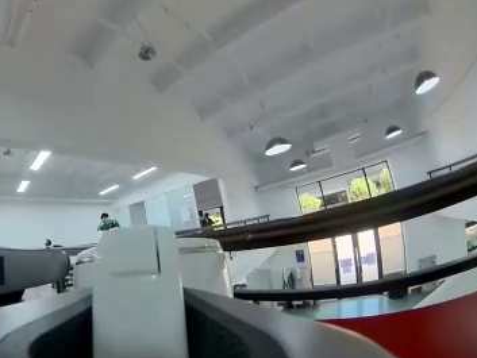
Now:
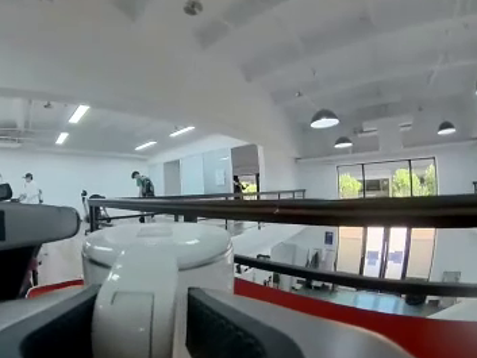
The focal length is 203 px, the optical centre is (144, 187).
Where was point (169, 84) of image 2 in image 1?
[128, 127]
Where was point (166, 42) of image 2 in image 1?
[123, 87]
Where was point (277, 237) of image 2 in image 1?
[250, 264]
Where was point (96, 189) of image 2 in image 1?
[59, 239]
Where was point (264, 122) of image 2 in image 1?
[221, 156]
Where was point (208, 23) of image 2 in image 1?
[162, 68]
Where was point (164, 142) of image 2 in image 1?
[127, 185]
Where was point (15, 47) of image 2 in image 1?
out of view
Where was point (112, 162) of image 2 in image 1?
[77, 209]
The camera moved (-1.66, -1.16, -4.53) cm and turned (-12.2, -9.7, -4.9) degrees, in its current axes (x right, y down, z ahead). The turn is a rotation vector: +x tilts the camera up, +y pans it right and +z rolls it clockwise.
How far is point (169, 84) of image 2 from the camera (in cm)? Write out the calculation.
In image 1: (128, 127)
Lens distortion: too large to triangulate
Depth ≈ 276.6 cm
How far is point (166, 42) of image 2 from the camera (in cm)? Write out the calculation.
In image 1: (123, 87)
Lens distortion: too large to triangulate
Depth ≈ 269.5 cm
